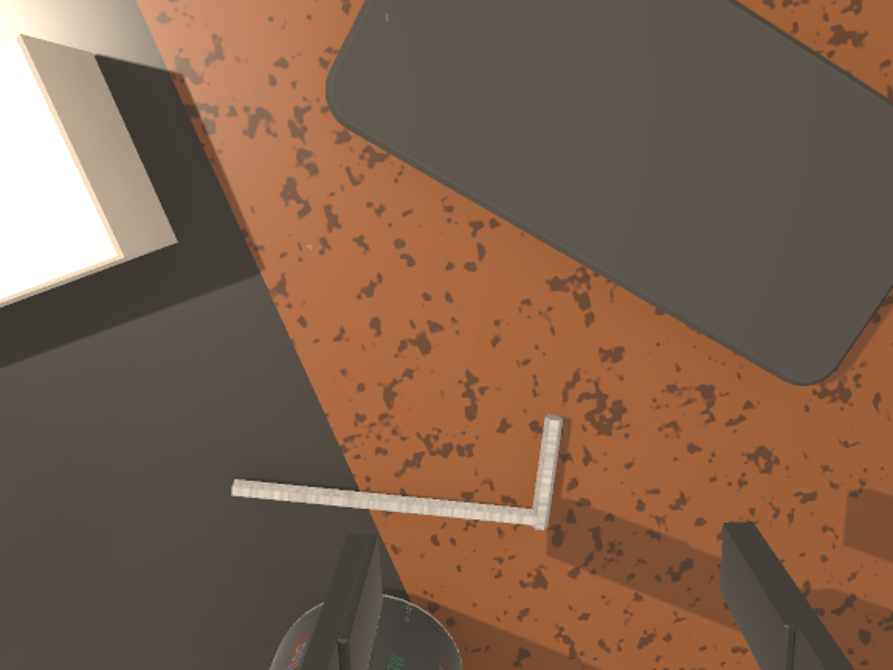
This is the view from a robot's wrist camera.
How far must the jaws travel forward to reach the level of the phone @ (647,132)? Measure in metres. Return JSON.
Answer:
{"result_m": 0.042}
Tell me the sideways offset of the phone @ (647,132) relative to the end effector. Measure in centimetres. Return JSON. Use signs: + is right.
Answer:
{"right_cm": 2.5}
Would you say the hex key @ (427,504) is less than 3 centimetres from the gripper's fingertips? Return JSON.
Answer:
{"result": false}
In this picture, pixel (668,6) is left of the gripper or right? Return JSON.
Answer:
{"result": "right"}
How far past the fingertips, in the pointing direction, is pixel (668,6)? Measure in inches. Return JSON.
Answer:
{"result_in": 1.7}
